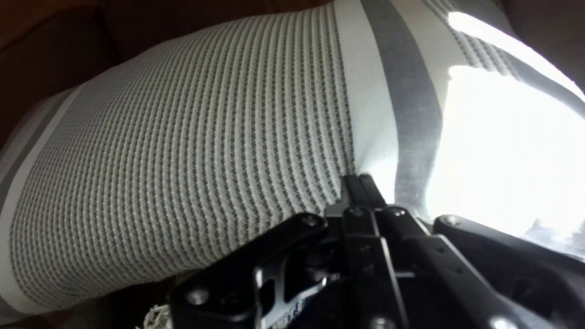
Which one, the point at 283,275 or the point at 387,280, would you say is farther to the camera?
the point at 283,275

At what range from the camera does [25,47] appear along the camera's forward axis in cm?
54.8

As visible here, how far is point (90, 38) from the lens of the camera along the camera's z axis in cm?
54.4

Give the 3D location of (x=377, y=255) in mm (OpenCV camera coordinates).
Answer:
(23, 25, 95)

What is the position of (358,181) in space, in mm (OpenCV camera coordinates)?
(30, 8, 160)

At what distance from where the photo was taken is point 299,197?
181 mm

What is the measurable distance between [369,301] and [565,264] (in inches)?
2.59

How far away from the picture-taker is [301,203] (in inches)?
7.11

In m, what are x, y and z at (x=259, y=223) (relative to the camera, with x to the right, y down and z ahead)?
(-0.020, 0.032, 0.188)

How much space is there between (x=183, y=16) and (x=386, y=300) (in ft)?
1.701

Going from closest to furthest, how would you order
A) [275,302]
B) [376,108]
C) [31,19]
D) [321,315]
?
[321,315] → [275,302] → [376,108] → [31,19]

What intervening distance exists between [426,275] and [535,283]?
3.5 centimetres

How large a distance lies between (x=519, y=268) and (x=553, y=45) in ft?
1.491

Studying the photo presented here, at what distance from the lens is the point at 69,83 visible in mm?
554

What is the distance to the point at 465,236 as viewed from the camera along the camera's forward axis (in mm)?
113

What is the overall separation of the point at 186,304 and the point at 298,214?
5.2 cm

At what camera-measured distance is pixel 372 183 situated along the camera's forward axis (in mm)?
157

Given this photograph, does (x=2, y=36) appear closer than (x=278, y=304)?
No

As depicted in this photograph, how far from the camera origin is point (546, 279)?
9.5 cm

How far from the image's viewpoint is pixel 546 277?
3.73 inches

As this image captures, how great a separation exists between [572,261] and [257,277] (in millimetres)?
92

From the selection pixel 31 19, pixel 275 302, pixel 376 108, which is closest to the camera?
pixel 275 302
